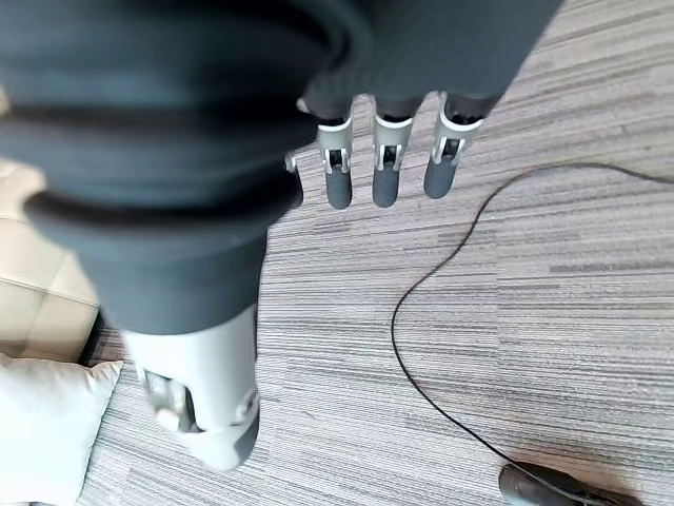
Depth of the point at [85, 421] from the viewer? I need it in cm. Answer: Roughly 98.7 centimetres from the viewpoint.
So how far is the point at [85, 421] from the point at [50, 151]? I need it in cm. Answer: Around 125.2 centimetres.
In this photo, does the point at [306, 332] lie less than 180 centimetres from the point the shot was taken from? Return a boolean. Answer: true
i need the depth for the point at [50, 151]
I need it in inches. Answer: 1.5 inches or so.
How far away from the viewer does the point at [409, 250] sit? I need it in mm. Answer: Around 727 millimetres.
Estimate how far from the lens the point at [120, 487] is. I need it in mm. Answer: Maybe 907 millimetres.
